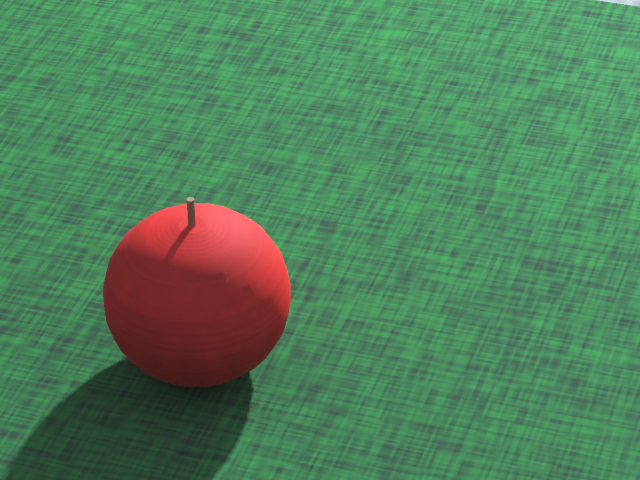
estimated depth of the point at (203,247) (inches)	30
depth at the point at (355,391) (inches)	31
farther item, the point at (558,3) vs the point at (259,275)	point at (558,3)
